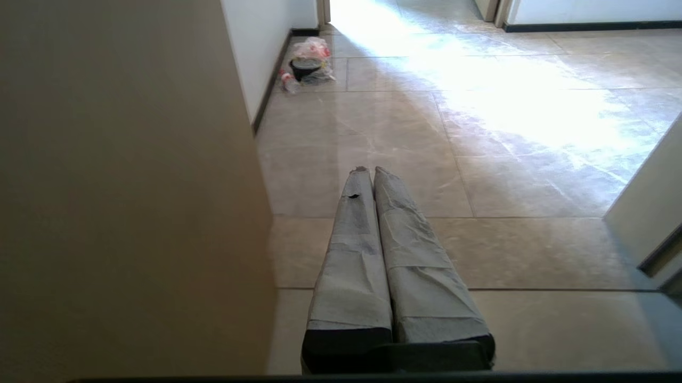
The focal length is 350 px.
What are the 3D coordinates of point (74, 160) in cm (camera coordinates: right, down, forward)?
(-19.2, -2.6, 24.7)

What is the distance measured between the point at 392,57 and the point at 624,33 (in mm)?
1481

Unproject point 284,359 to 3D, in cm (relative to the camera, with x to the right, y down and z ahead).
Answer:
(-12.7, 35.8, 75.8)

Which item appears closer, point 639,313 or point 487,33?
point 639,313

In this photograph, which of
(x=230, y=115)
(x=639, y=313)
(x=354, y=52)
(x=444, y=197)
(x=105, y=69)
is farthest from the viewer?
(x=354, y=52)

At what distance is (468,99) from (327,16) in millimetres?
1286

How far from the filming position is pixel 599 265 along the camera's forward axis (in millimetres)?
915

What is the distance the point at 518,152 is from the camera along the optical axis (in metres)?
1.287

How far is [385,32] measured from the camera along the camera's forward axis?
2262 mm

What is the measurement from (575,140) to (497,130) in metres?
0.285

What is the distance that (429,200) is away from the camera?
3.653ft

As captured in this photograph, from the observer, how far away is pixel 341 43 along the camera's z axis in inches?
84.16

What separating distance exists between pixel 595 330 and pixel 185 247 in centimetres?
88.7

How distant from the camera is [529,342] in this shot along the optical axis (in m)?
0.772

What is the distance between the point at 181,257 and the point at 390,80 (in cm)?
155.9

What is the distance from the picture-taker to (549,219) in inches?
40.90

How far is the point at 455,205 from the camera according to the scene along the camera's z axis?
1.090m

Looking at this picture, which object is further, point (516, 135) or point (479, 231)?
point (516, 135)

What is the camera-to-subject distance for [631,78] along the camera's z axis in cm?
170.0

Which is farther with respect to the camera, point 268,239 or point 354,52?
point 354,52

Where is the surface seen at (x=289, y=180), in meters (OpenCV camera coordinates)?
(-0.182, -0.056, 1.202)

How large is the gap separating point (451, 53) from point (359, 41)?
566 millimetres

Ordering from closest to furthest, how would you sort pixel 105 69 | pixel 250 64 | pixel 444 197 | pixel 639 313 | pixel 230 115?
pixel 105 69 < pixel 230 115 < pixel 639 313 < pixel 444 197 < pixel 250 64
